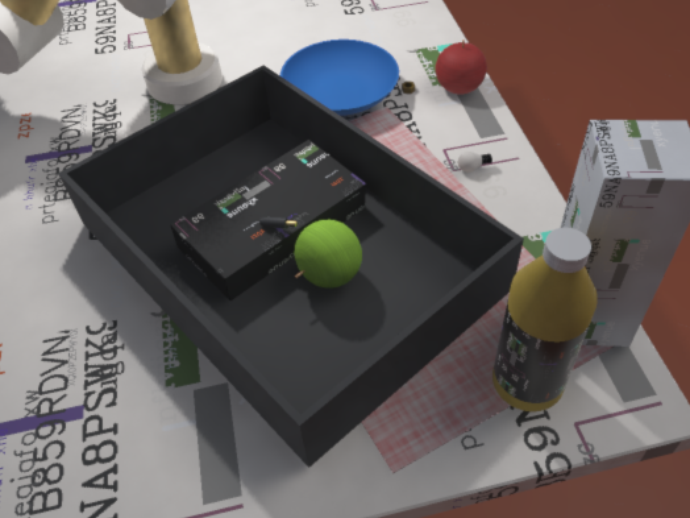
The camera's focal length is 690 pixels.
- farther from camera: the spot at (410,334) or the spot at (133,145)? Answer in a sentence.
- The spot at (133,145) sits farther back.
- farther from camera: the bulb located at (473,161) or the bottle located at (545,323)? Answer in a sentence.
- The bulb sits farther back.
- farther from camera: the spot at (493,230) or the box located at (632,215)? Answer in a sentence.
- The spot at (493,230) sits farther back.
